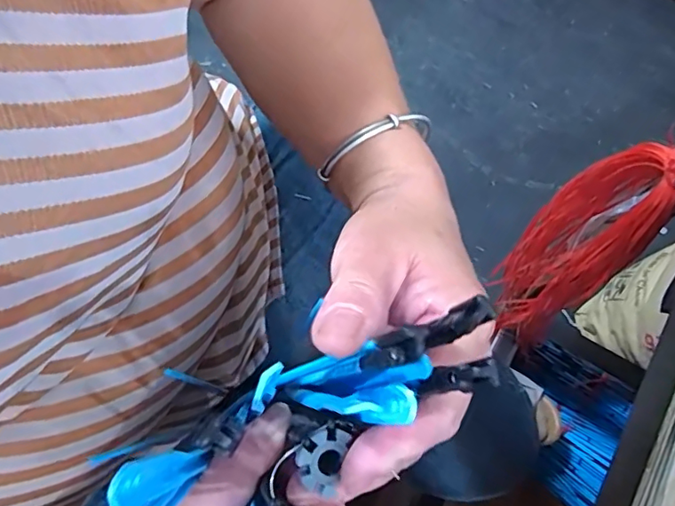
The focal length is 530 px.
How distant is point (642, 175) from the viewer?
426mm

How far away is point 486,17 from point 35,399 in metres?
1.325

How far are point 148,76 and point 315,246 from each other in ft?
0.705

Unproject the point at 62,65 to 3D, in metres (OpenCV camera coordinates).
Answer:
(-0.073, -0.050, 0.147)

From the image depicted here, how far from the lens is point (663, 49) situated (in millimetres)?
1227

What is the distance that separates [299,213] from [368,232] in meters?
0.183

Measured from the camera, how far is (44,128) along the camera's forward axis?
0.478 feet

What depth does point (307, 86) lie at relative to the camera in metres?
0.258

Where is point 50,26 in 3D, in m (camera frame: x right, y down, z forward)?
(-0.074, -0.058, 0.143)

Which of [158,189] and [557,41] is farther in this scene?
[557,41]

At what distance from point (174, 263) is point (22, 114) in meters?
0.111

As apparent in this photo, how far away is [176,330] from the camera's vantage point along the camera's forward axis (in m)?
0.246

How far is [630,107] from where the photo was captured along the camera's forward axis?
1172 millimetres

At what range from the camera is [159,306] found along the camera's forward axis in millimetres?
240

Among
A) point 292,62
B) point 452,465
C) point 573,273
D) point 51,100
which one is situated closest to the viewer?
point 51,100

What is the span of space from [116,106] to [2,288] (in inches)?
2.37

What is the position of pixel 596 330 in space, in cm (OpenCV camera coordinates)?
(48.9, 14.7, 97.3)

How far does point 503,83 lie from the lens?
4.023 ft

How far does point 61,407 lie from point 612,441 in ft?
2.977

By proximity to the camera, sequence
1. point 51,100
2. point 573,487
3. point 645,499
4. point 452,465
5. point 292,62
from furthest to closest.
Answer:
point 573,487
point 452,465
point 292,62
point 645,499
point 51,100

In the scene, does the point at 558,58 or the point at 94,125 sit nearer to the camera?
the point at 94,125

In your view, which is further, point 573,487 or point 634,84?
point 634,84

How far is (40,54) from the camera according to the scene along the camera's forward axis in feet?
0.465
